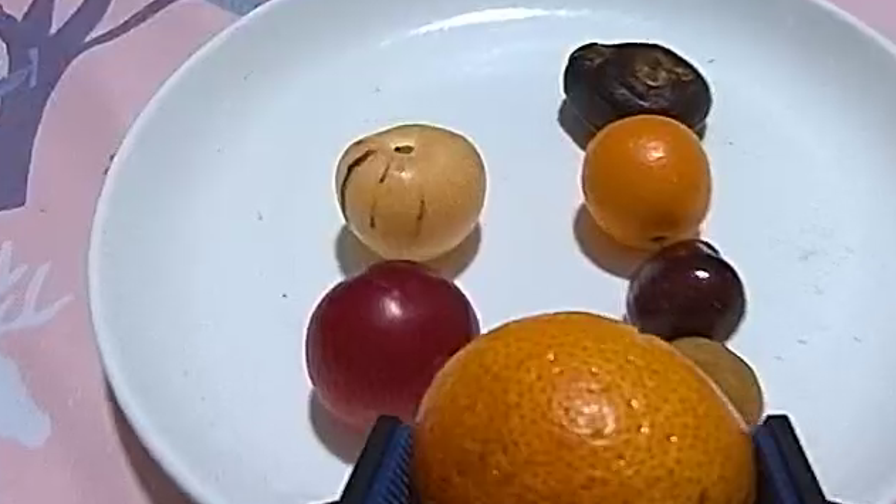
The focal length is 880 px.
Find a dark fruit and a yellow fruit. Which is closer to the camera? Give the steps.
Dark fruit: at (635, 87), depth ≈ 26.8 cm
Yellow fruit: at (409, 192), depth ≈ 22.0 cm
Comparison: 22.0 < 26.8
Closer to the camera: yellow fruit
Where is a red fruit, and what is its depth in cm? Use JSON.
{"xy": [392, 345], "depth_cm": 18.6}
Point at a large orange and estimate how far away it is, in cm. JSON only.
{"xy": [585, 470], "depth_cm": 9.7}
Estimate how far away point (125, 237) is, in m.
0.216
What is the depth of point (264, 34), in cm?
28.5
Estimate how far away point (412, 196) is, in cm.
22.0
